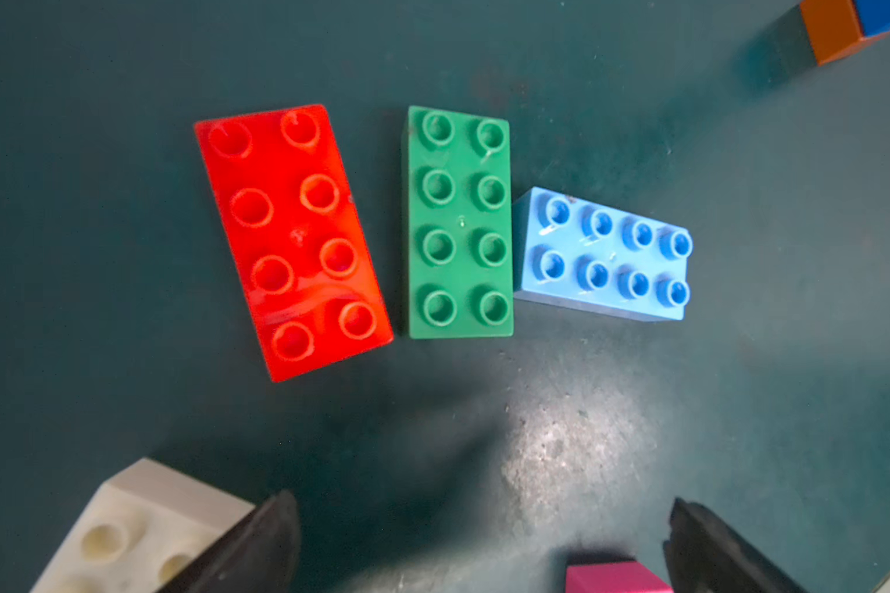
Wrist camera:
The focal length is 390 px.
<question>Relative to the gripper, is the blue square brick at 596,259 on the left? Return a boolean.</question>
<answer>False</answer>
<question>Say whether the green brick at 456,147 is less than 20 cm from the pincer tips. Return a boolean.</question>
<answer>True</answer>
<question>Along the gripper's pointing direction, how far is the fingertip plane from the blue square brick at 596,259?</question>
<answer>About 2.2 in.</answer>
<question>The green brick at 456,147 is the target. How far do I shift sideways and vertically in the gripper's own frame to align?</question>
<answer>0.3 in left; 3.0 in up.</answer>
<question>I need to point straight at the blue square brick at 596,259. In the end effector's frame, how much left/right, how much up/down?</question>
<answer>1.4 in right; 1.7 in up.</answer>
